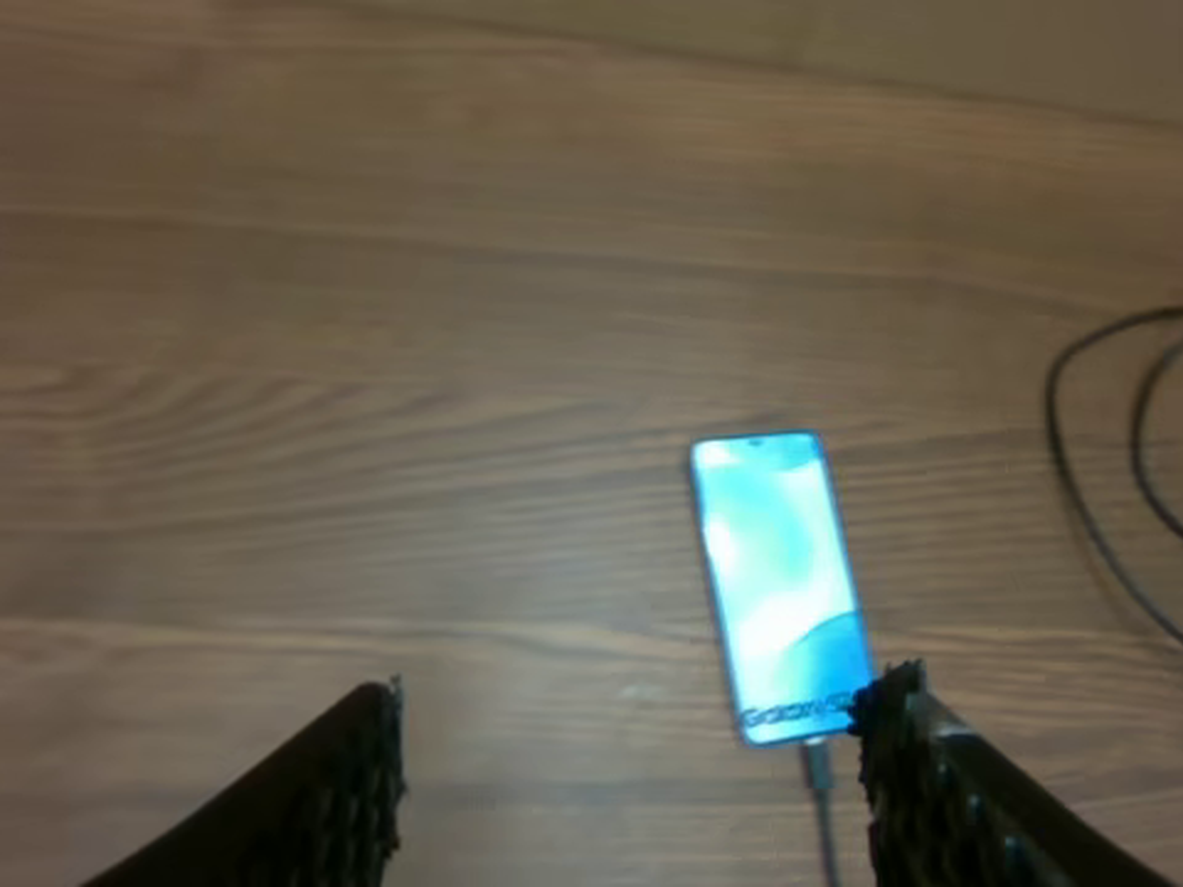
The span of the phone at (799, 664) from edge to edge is 7.6cm.
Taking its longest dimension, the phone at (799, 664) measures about 15.5cm.
